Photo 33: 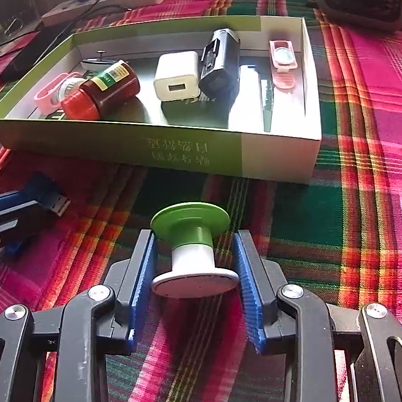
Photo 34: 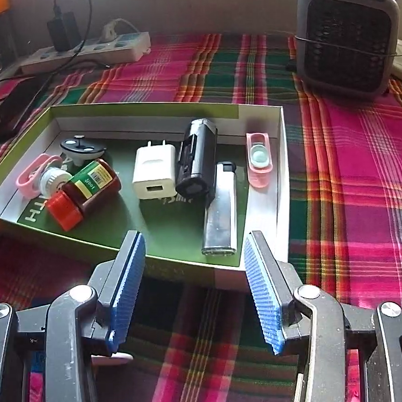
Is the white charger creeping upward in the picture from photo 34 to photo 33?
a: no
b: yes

b

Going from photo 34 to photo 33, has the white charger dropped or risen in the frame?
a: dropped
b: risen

b

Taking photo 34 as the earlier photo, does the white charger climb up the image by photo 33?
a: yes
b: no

a

